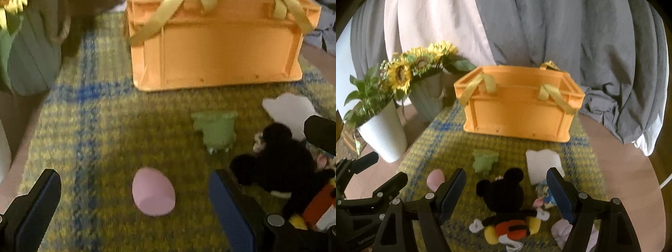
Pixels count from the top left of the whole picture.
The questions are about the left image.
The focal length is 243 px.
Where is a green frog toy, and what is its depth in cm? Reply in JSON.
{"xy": [214, 127], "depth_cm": 25.7}
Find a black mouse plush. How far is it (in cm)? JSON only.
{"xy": [282, 159], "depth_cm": 19.4}
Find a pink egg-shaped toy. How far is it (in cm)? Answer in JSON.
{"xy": [152, 191], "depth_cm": 20.4}
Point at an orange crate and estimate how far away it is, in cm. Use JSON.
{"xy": [216, 46], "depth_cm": 31.1}
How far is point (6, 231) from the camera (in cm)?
6.1
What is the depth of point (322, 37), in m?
0.440
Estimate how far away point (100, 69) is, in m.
0.407
